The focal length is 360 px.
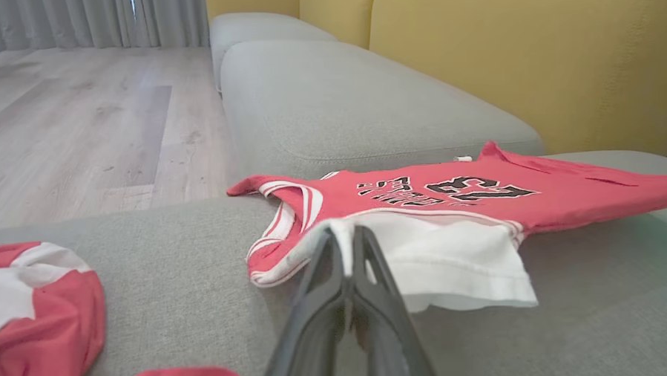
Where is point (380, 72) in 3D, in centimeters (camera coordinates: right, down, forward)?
(12.9, -31.2, 99.8)

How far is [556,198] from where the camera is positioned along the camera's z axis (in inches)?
10.53

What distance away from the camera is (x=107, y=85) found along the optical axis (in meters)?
2.072

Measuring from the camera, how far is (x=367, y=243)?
9.5 cm

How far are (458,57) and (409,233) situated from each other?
39.75 inches

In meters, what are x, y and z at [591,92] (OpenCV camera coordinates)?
(0.495, -0.184, 0.680)

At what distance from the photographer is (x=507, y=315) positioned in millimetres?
231

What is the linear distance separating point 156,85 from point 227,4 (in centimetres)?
78.6

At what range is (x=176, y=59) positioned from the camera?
2.715 metres

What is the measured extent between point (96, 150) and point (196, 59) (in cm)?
164.7

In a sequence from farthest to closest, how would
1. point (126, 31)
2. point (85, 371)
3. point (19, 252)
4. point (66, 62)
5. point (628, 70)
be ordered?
point (126, 31) > point (66, 62) > point (628, 70) > point (19, 252) > point (85, 371)

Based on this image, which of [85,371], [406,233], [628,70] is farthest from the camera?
[628,70]

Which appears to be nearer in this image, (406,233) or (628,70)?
(406,233)

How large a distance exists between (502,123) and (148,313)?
0.702 m

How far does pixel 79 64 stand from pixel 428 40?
8.041ft

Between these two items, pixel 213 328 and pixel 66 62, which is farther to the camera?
pixel 66 62

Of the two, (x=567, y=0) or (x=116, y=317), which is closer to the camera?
(x=116, y=317)

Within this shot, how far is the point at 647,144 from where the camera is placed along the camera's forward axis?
73.7 centimetres

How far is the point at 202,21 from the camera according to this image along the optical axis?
3.171 metres

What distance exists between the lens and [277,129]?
25.97 inches

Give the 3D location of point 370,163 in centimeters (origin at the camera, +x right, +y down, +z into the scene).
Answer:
(6.0, -3.8, 58.7)

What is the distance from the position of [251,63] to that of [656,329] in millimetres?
1075

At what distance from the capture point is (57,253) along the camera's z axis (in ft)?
0.777
